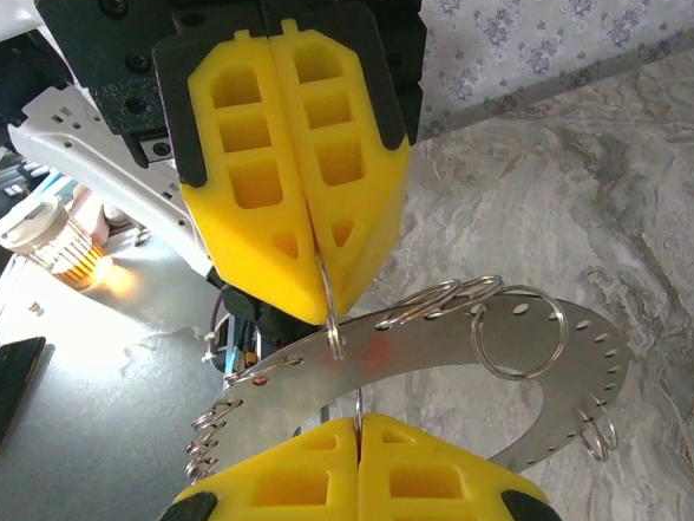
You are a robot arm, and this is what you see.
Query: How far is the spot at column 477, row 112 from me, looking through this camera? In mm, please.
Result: 720 mm.
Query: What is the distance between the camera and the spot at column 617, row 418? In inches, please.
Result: Roughly 14.2 in from the viewpoint.
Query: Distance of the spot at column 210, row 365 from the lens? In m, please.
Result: Approximately 0.531 m.
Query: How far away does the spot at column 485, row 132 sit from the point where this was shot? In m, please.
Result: Somewhere near 0.641 m.
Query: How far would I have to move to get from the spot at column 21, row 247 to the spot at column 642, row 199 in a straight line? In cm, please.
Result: 76.7 cm
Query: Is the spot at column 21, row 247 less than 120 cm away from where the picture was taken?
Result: Yes.
